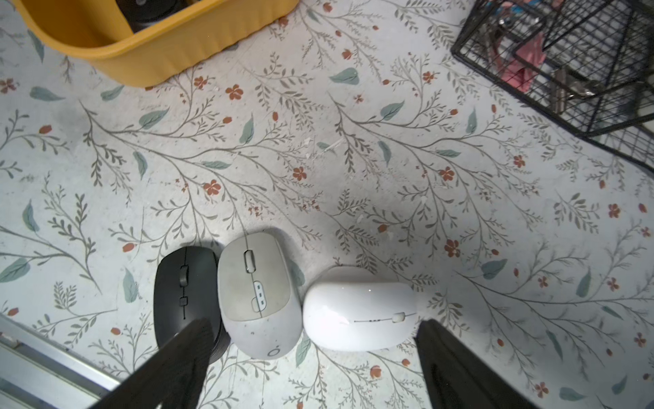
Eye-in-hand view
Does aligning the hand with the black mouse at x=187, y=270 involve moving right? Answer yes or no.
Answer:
no
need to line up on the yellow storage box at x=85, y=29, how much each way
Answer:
23.3 centimetres to the left, 12.9 centimetres up
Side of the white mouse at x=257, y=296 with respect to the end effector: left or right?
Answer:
left
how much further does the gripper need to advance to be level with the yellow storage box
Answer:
approx. 20.9 centimetres
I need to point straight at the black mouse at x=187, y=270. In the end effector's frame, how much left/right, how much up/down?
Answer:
11.8 centimetres to the left, 5.6 centimetres down
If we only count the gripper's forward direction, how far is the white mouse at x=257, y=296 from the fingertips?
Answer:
approx. 7.7 centimetres
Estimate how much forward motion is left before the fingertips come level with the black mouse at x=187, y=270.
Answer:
approx. 9.4 centimetres
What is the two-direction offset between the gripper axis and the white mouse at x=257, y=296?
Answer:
5.2 centimetres to the left, 6.6 centimetres down
